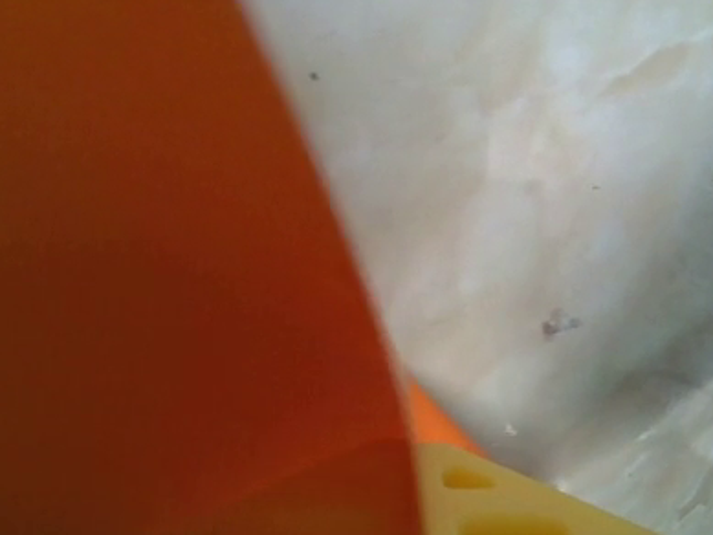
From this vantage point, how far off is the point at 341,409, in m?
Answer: 0.093 m
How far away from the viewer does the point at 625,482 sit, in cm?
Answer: 19.6 cm
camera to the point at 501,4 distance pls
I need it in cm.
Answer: 8.2 cm
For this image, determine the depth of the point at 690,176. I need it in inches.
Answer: 5.3 in
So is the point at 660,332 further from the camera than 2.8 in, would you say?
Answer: yes
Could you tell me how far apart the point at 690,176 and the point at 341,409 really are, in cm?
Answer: 8.6 cm
